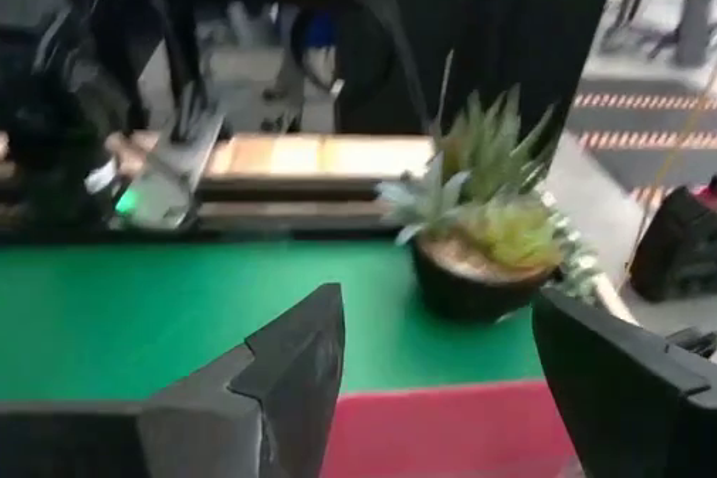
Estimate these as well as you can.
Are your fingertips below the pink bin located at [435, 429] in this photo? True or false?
False.
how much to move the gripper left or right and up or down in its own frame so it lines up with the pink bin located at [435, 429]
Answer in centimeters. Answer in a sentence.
In the gripper's frame, pointing the fingers straight at the pink bin located at [435, 429] calls for a shift of 0.4 centimeters to the right and 9.6 centimeters down.
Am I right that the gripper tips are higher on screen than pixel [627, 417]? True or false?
True.
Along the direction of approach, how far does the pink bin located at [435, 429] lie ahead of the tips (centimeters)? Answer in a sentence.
Measured along the approach axis, the fingertips are short of the pink bin located at [435, 429] by 5.8 centimeters.
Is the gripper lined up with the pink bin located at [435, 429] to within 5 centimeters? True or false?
false
